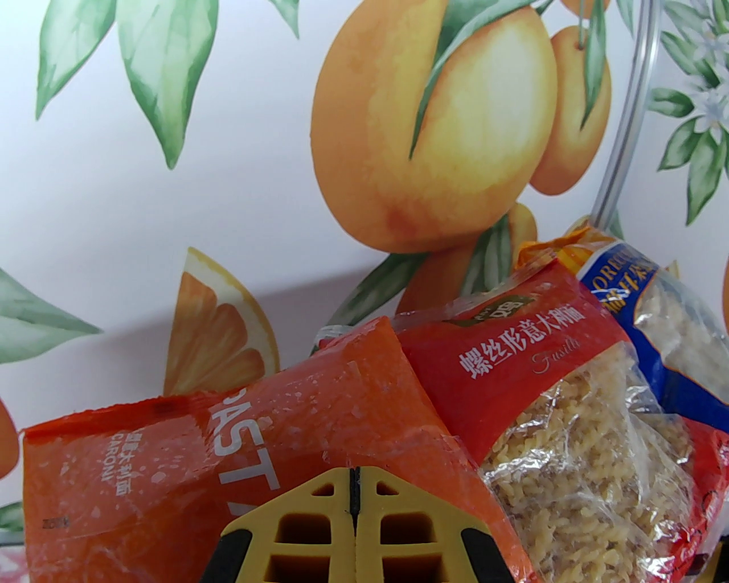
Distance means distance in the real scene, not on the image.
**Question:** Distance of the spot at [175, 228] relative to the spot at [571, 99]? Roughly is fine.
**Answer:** It comes to 47cm.

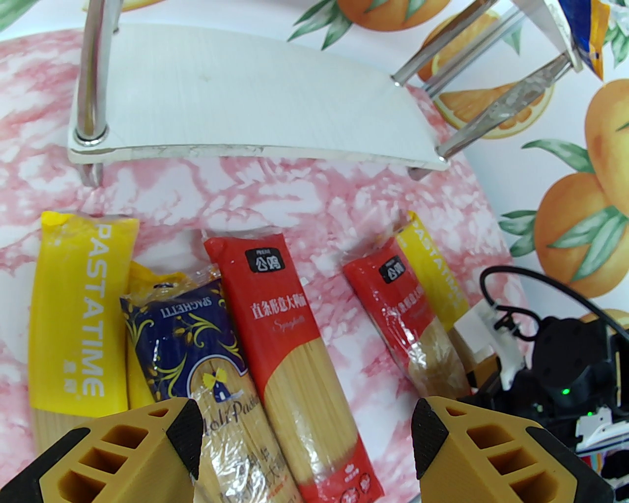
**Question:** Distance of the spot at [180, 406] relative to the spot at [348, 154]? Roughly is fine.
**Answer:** It comes to 31cm.

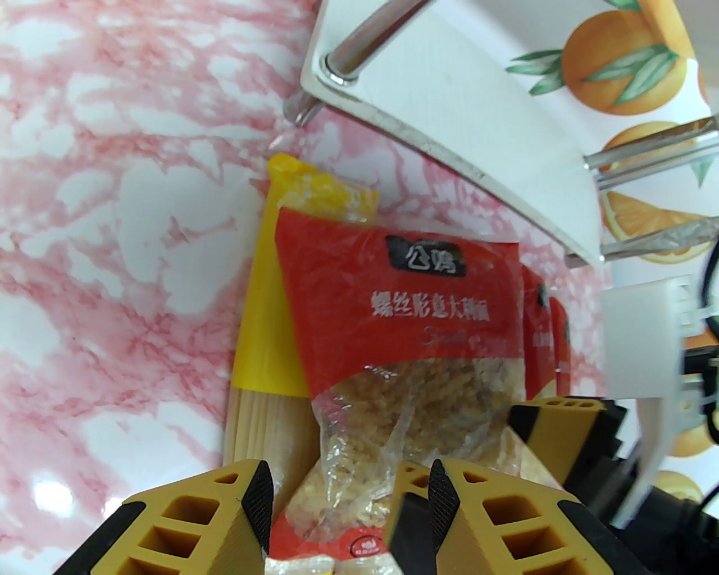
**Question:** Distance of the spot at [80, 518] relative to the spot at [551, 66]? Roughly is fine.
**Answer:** It comes to 79cm.

